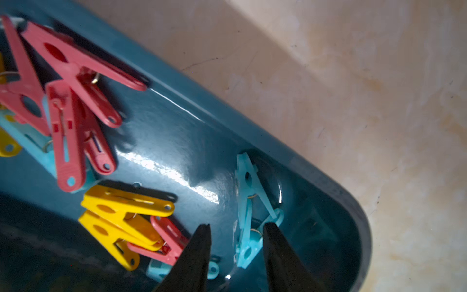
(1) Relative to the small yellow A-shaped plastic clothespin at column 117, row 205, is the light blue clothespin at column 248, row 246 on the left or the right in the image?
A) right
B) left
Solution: A
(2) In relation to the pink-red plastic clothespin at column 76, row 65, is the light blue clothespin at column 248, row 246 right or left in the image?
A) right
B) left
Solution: A
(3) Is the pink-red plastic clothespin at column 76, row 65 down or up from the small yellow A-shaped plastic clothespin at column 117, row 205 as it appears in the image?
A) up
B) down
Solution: A
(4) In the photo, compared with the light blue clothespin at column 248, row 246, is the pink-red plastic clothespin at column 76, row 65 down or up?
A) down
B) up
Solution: B
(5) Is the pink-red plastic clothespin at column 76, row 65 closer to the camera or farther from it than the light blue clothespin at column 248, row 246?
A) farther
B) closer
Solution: B
